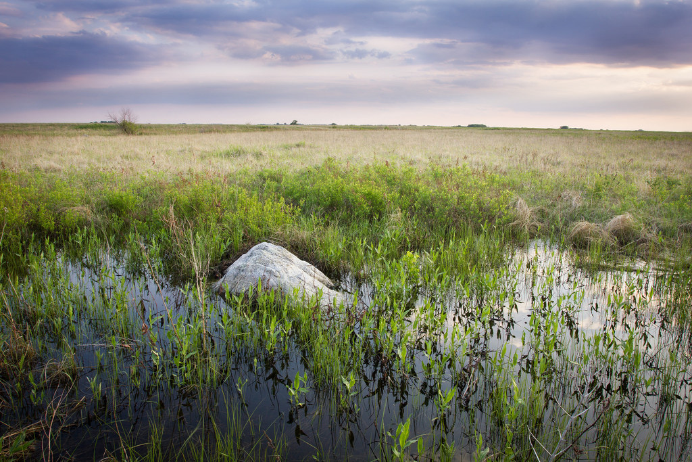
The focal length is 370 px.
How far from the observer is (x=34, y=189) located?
309 inches

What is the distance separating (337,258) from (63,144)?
783 inches

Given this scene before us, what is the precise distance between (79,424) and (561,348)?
393cm

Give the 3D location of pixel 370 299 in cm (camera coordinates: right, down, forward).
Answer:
(31, 86, 456)

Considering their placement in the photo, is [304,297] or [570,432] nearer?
[570,432]

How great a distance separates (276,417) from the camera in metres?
2.70

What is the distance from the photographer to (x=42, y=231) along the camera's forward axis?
21.2 ft

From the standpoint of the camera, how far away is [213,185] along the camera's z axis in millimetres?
8117

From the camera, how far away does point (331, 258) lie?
5.59 metres

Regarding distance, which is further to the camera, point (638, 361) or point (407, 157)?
point (407, 157)

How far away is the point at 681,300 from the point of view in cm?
409

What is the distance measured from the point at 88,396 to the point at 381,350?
94.3 inches

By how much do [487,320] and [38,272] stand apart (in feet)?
17.6

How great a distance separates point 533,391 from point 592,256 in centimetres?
427

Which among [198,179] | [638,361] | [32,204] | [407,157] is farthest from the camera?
[407,157]

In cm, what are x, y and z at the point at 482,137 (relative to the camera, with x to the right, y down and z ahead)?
(1261, -864, 3394)

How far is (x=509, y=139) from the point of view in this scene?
31797 mm

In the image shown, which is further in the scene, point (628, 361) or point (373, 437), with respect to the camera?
point (628, 361)

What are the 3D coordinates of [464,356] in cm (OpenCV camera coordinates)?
(108, 114, 333)

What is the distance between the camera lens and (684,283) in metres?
4.37

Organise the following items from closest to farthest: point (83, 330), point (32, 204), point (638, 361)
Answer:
point (638, 361)
point (83, 330)
point (32, 204)

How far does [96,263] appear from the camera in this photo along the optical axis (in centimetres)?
545

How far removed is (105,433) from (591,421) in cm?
341
